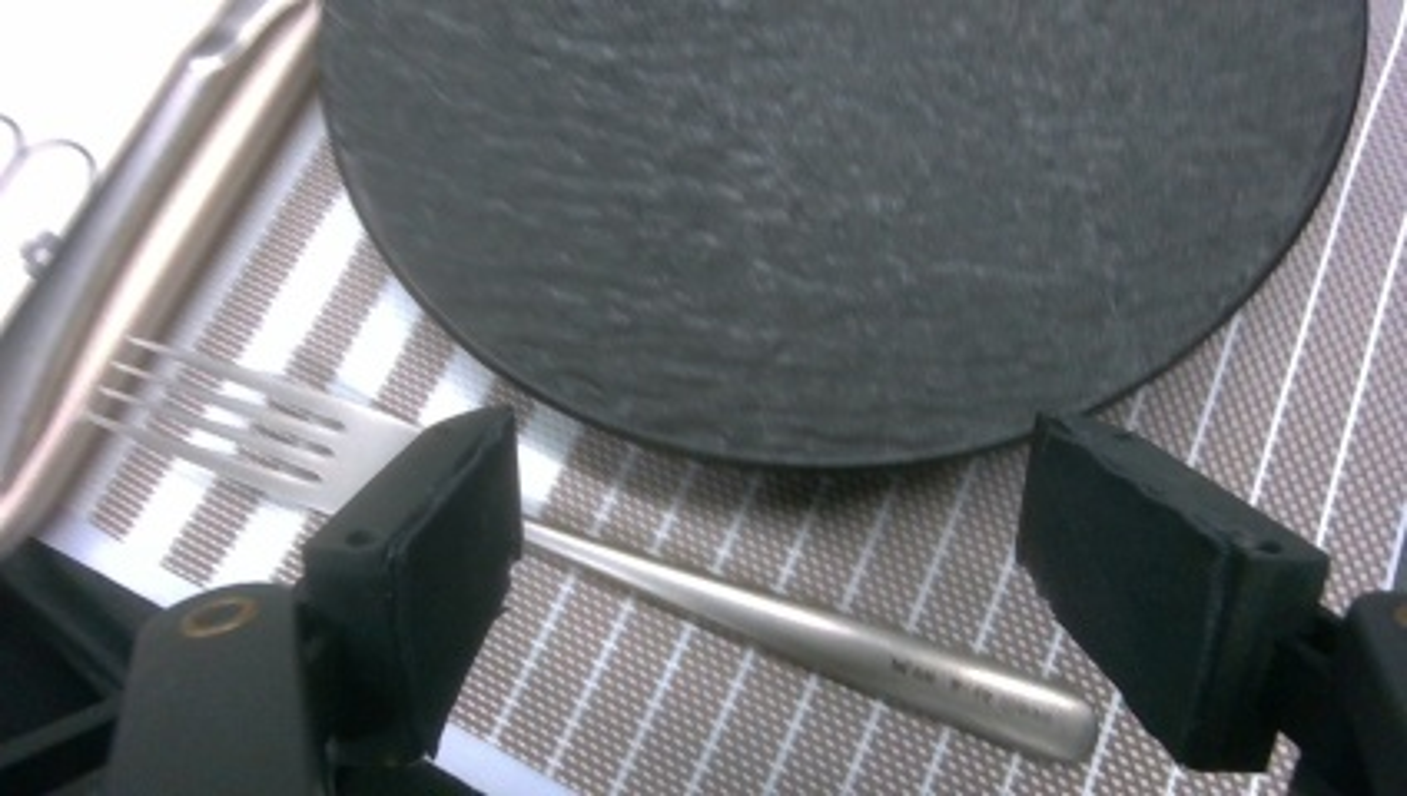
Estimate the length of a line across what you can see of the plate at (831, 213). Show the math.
Real size ≈ 16.9 cm
Opposite edges: (373, 233), (1295, 233)
Size in pixels = 1295 - 373 = 922 px
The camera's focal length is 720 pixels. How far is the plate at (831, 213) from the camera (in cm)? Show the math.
Distance from the camera = focal length * real size / size in pixels = 720 * 16.9 / 922 = 13.2 cm
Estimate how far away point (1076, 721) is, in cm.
12.8
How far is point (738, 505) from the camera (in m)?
0.144
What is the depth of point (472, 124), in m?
0.150
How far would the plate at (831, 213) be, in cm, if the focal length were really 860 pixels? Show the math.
Distance from the camera = focal length * real size / size in pixels = 860 * 16.9 / 922 = 15.8 cm
